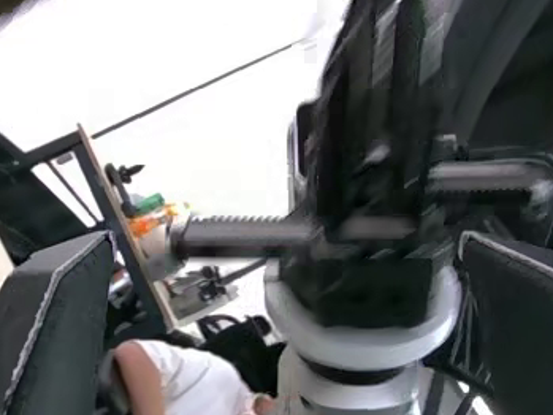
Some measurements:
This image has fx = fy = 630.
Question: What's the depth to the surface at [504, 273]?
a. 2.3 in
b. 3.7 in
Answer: b

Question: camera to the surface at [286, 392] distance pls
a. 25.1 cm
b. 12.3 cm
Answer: a

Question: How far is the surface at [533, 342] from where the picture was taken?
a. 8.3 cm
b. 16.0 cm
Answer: a

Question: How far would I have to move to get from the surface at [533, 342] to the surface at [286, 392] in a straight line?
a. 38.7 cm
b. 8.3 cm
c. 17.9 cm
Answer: c

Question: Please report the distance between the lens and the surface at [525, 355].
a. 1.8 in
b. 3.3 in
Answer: b

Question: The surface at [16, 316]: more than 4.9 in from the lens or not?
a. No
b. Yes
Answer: a

